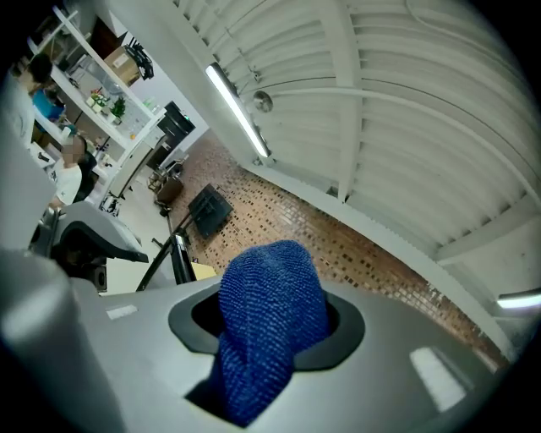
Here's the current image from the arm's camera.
Depth-wise, the point at <299, 194> or the point at <254, 161>: which comes first?
Answer:
the point at <299, 194>
Could you estimate how far the point at <221, 125> is from the camera?
Answer:
1.733 m
Depth estimate for the point at <247, 300>, please.
Answer:
0.066 m
What distance separates the point at <382, 214> from the camera?
Answer:
1.136 m
What is the direct line distance between the point at <247, 300> and the point at <370, 277>?
Answer:
1.398 m
